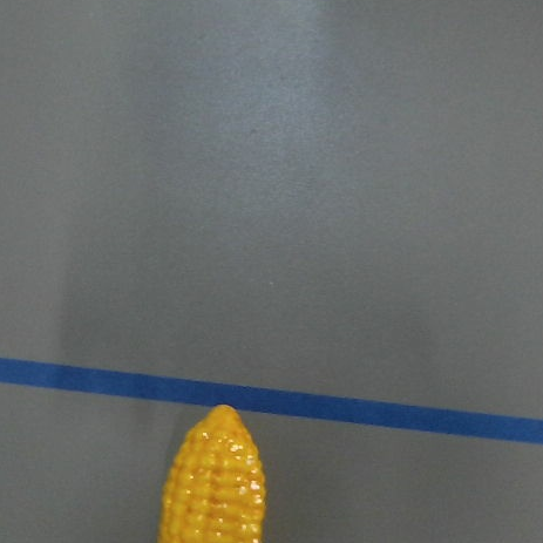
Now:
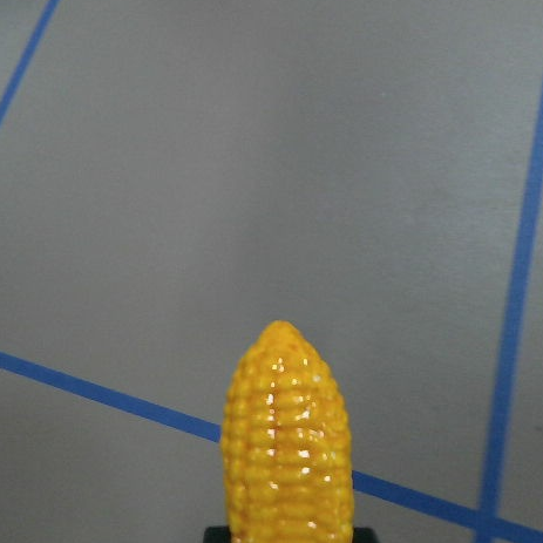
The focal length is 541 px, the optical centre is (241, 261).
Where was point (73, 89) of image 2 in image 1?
out of view
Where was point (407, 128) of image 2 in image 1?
out of view
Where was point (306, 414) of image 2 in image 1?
moved
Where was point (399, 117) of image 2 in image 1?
out of view
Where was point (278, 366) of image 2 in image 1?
moved
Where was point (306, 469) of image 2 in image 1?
moved
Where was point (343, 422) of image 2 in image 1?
moved
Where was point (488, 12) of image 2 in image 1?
out of view
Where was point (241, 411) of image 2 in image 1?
moved
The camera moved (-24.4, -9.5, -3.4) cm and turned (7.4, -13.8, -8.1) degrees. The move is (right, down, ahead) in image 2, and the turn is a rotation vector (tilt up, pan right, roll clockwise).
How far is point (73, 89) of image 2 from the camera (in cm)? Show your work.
In image 1: out of view, so can't triangulate
Depth: about 42.8 cm
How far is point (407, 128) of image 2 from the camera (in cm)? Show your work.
In image 1: out of view, so can't triangulate
Depth: about 37.1 cm
